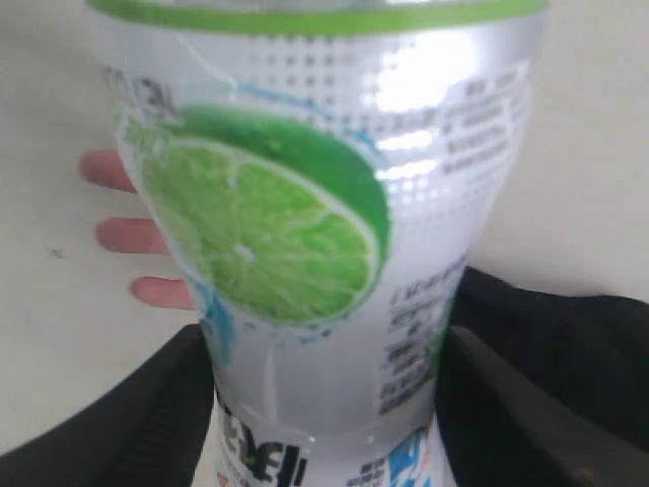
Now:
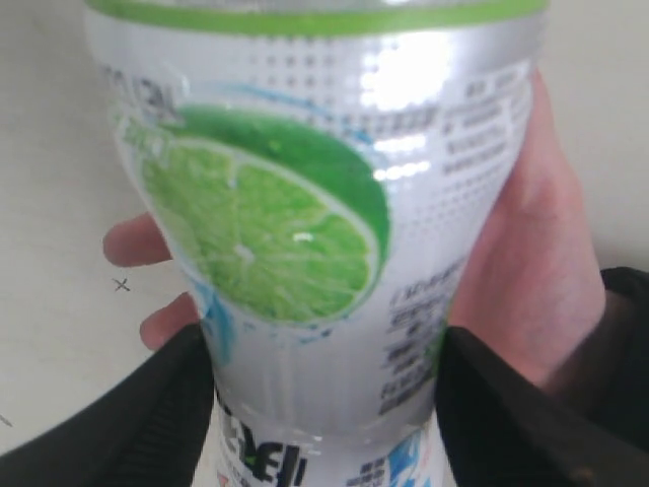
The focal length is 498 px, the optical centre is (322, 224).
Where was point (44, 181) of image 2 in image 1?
out of view
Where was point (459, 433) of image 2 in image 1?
on the gripper
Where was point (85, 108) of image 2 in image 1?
[42, 103]
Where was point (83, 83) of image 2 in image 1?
[43, 83]
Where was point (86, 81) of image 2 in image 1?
[46, 82]
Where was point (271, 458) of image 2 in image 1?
moved
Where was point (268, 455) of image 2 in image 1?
moved
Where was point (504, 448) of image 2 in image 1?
on the gripper
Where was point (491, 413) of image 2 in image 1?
on the gripper
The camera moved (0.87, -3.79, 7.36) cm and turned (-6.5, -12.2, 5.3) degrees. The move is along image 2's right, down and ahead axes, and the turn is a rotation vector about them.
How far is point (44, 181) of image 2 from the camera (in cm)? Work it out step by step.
In image 1: out of view, so can't triangulate
Depth by eye ≈ 26.2 cm
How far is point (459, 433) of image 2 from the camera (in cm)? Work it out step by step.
In image 1: it moves with the camera, so can't triangulate
Depth by eye ≈ 10.3 cm
